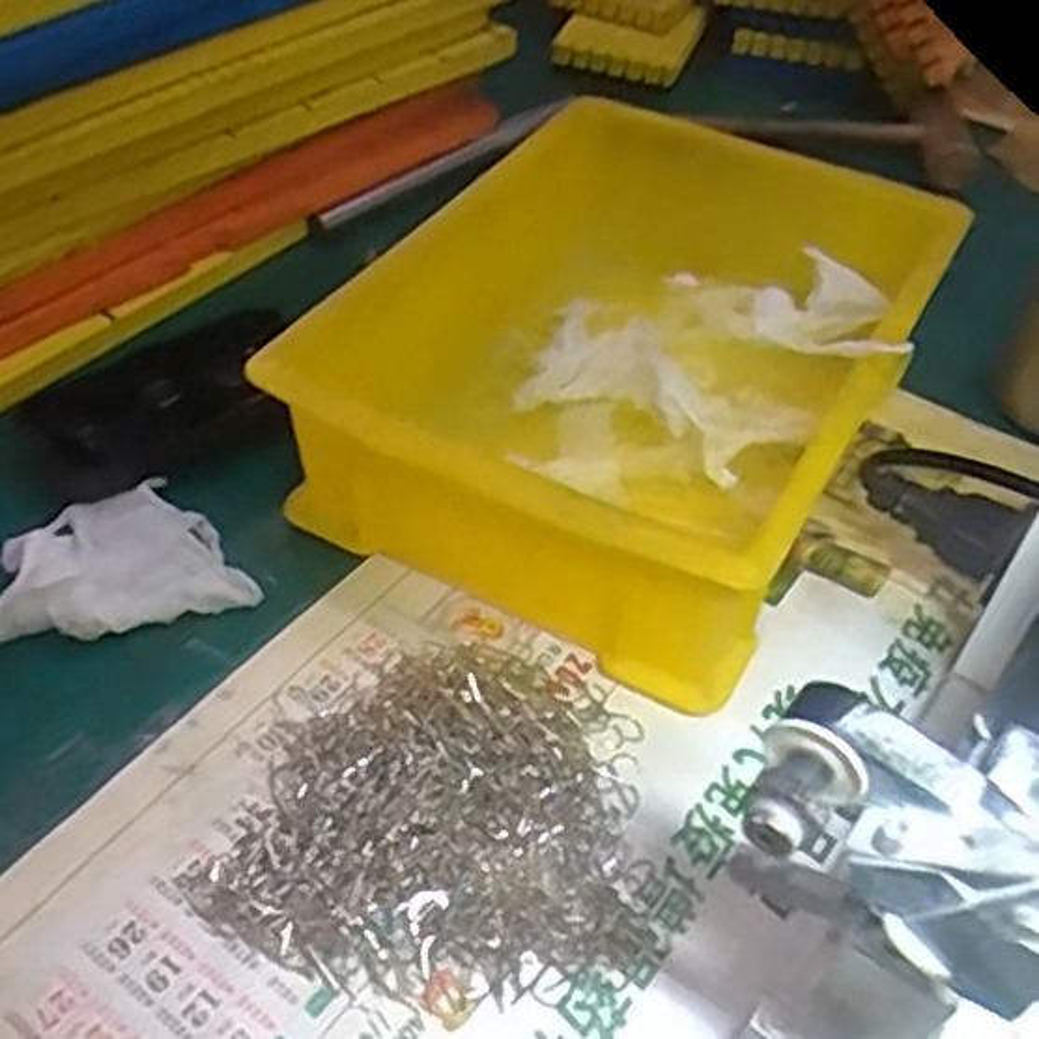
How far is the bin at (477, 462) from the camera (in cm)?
42.7
